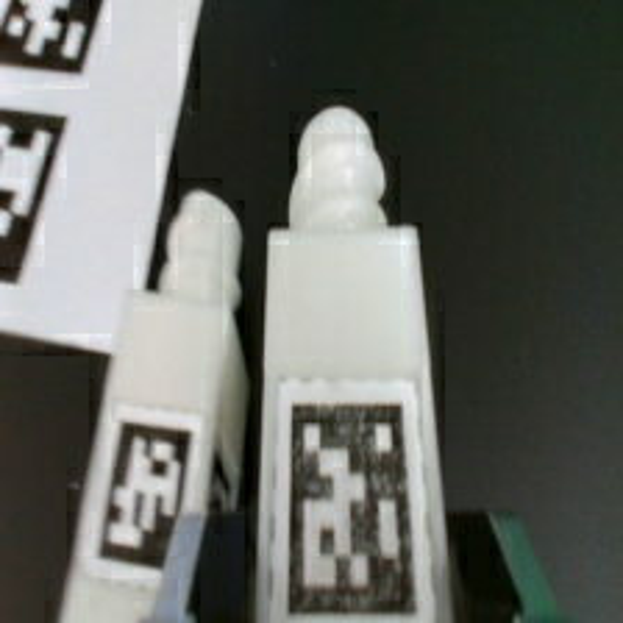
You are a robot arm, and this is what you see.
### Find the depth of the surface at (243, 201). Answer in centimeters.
17.0 centimeters

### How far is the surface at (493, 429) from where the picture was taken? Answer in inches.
5.5 inches

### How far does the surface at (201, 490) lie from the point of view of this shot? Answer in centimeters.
10.7 centimeters

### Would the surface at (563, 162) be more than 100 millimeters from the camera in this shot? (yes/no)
yes

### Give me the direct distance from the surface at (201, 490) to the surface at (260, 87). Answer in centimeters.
11.1 centimeters

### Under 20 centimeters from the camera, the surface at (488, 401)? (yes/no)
yes

